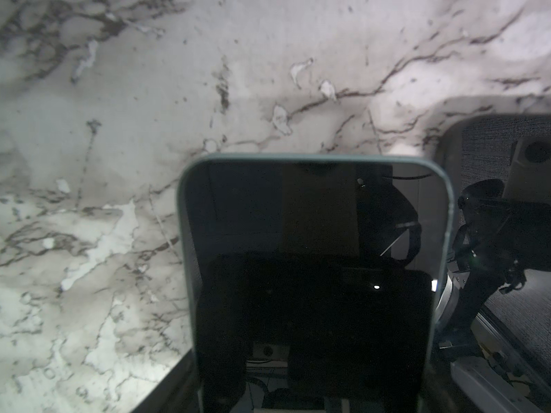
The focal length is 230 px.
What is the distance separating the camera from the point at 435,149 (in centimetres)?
7.6

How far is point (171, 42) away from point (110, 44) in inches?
0.82

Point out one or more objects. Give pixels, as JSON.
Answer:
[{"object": "teal-edged phone", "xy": [313, 232]}]

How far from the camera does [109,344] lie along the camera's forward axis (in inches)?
4.28

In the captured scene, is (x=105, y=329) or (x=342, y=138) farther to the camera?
(x=105, y=329)

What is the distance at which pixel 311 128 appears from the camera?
8.2 cm

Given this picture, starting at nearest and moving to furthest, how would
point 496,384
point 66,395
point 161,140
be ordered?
point 496,384 → point 161,140 → point 66,395

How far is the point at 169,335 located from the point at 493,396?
0.115 meters

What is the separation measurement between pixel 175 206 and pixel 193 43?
0.175 ft

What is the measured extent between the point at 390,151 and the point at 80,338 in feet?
0.484

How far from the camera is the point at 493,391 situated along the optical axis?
0.056m

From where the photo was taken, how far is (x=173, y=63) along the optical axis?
85 mm

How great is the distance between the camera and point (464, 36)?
0.229 feet

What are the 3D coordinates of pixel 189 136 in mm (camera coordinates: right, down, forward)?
(-30, -23, 88)

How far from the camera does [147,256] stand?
99 millimetres

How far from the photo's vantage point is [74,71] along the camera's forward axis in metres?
0.090

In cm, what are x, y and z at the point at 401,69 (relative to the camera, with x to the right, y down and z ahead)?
(4.3, -4.3, 7.4)
